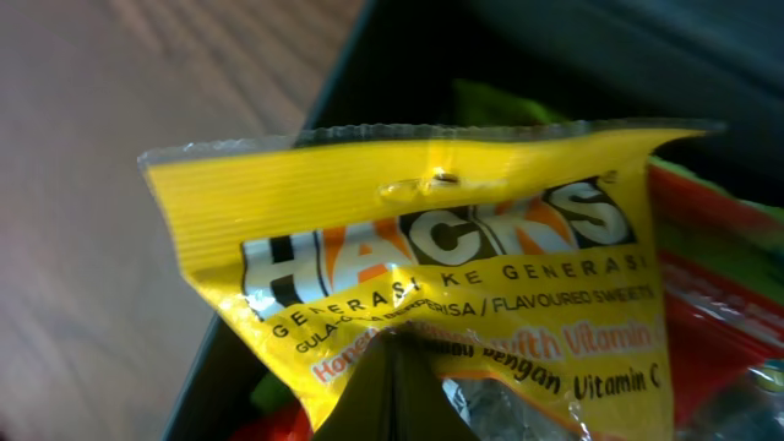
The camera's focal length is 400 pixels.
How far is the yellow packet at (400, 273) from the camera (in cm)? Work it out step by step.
Actual span ≈ 11.0 cm
Opposite edges: (181, 266), (659, 283)
Span in pixels = √((659 - 181)² + (283 - 266)²) = 478 px
Depth = focal length · actual span / span in pixels = 400 · 11.0 / 478 = 9.2 cm
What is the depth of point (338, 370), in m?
0.09
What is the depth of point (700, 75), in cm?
11.7
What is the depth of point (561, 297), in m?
0.09
